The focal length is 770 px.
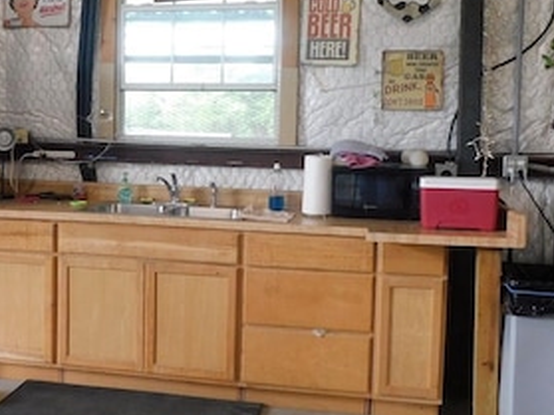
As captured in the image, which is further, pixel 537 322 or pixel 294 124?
pixel 294 124

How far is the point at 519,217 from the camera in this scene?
3.49m

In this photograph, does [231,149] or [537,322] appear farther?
[231,149]

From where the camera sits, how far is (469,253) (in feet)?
14.1

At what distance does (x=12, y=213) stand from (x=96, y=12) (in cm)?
126

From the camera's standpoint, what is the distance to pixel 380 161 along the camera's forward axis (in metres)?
4.01

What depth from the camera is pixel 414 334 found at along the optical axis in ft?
12.2

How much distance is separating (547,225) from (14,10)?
312cm

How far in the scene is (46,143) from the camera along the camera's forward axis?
172 inches

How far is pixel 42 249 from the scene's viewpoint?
386 centimetres

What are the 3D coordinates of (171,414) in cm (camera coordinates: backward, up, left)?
(-368, -97, 50)

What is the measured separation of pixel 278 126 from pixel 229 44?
533 millimetres

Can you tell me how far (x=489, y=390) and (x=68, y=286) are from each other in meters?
2.00

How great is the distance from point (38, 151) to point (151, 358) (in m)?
1.38

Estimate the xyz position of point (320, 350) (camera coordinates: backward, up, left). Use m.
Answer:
(-3.78, -0.67, -0.19)

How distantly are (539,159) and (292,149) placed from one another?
1219mm

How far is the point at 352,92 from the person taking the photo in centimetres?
423

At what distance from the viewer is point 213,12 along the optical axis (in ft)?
14.0

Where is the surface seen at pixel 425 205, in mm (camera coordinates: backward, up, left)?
(-3638, 15, -644)

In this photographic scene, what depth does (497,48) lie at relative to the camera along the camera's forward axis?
4180 mm
